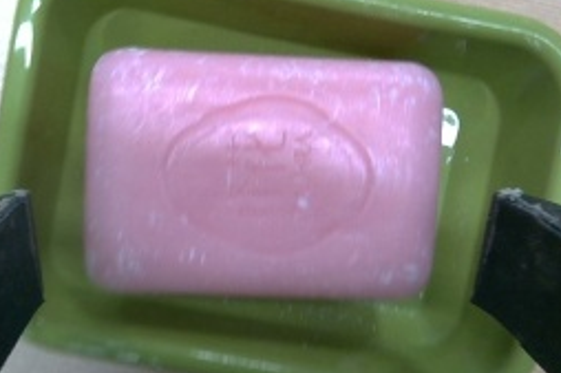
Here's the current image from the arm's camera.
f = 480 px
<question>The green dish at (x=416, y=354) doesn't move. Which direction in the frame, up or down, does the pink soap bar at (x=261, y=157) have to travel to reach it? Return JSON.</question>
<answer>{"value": "down"}</answer>
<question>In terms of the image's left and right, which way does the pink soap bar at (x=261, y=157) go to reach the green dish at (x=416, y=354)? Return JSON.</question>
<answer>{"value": "right"}</answer>
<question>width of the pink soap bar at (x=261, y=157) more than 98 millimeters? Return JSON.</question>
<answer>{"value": false}</answer>
